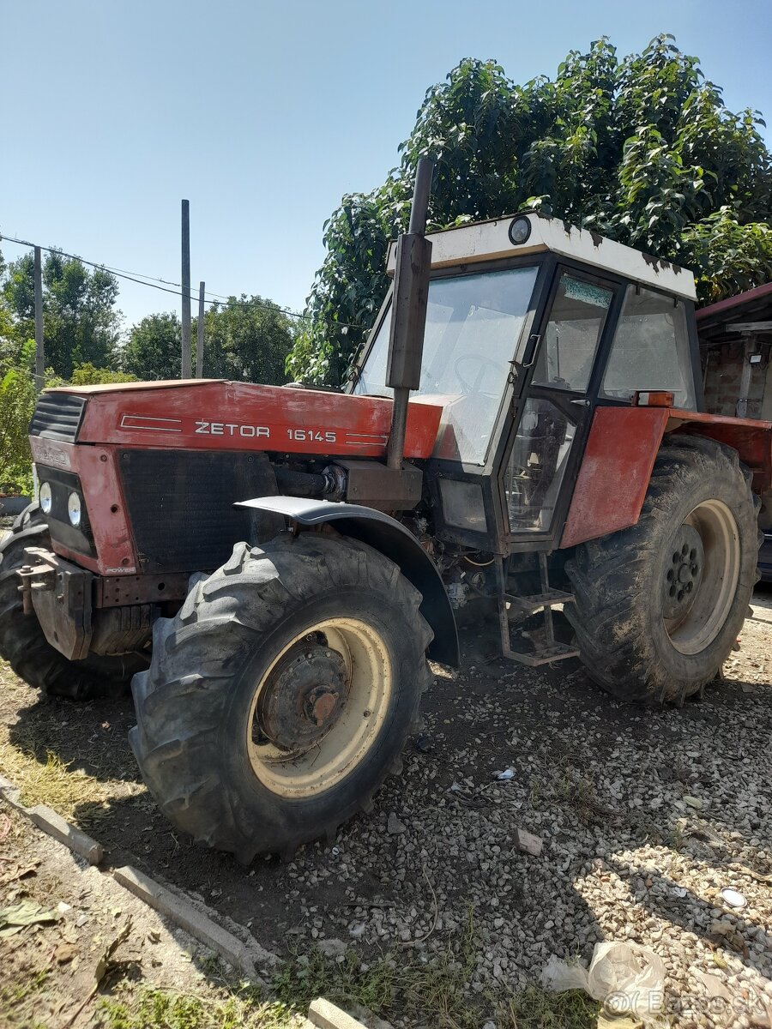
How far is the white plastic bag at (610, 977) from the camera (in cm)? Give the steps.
Opposite edges: (542, 969), (664, 991)
Physical span ≈ 35.4 cm
Span in the image = √((664 - 542)² + (991 - 969)²) = 124 px
Focal length ≈ 710 px
Depth = focal length × physical span / span in the image = 710 × 35.4 / 124 = 202.7 cm
